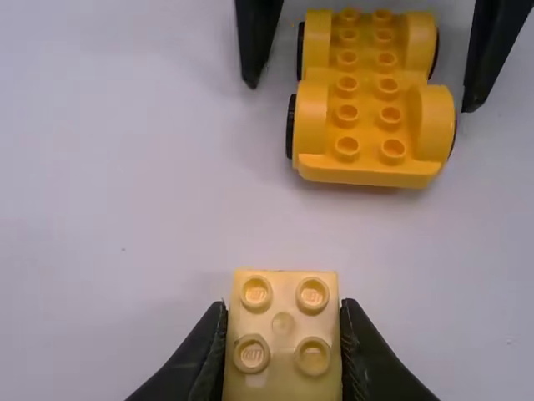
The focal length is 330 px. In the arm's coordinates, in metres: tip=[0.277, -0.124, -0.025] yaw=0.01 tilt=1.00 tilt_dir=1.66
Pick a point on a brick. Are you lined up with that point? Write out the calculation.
Brick: pixel (284, 335)
Spot straight below the gripper: (281, 332)
Offset right in the picture: about 0.003 m
Offset up in the picture: about -0.005 m
Picture right, in the arm's axes = (cos(yaw), sin(yaw)) = (cos(0.01), sin(0.01)) = (1.000, 0.010)
Picture up, in the arm's axes = (-sin(yaw), cos(yaw)) = (-0.010, 1.000)
Move = offset right * picture right + offset up * picture up = 0.003 * (1.000, 0.010) + (-0.005) * (-0.010, 1.000) = (0.003, -0.005) m
New position = tip + move = (0.277, -0.124) + (0.003, -0.005) = (0.280, -0.129) m
Length of the move = sqrt(0.003^2 + (-0.005)^2) = 0.006 m
Lined up (within 0.02 m)? 0.006 < 0.02, so yes
